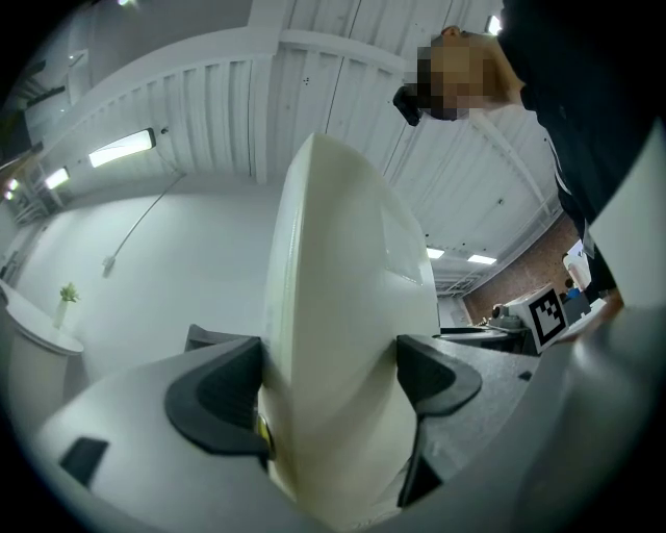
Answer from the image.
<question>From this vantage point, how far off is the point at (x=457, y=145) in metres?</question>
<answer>1.35 metres</answer>
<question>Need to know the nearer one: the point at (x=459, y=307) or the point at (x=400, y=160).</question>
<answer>The point at (x=400, y=160)</answer>
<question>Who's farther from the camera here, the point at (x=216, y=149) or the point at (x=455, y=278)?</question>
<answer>The point at (x=455, y=278)</answer>
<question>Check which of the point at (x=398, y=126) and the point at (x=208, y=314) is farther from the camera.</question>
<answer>The point at (x=398, y=126)</answer>
